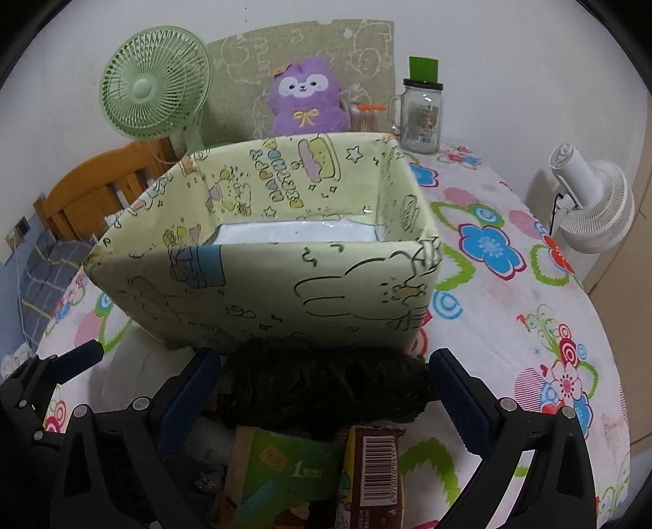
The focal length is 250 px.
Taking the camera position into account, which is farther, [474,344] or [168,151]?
[168,151]

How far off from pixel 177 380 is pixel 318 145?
0.193 meters

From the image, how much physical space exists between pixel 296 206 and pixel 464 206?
204 millimetres

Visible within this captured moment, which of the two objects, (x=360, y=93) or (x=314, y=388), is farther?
(x=360, y=93)

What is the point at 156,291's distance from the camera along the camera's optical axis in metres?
0.106

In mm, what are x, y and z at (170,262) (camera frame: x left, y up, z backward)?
(65, 7, -92)

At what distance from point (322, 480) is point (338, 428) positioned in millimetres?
29

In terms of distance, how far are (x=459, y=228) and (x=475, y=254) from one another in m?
0.041

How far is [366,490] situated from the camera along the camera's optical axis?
67mm

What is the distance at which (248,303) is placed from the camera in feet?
0.351

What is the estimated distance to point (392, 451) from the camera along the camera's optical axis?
0.258 ft

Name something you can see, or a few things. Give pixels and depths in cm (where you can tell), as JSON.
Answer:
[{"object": "glass jar", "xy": [422, 110]}, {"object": "green carton", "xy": [281, 476], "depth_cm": 8.1}, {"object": "brown packet", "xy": [375, 471], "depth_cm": 7.2}, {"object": "white fan", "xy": [591, 204]}]

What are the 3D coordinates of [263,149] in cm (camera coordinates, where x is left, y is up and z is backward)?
(5.3, 11.3, -19.4)

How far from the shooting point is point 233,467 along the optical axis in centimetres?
8.0

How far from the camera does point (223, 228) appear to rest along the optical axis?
25.3 cm

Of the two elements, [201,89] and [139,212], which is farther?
[201,89]

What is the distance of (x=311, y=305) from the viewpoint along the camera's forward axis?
0.103m

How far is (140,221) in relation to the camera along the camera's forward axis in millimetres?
148
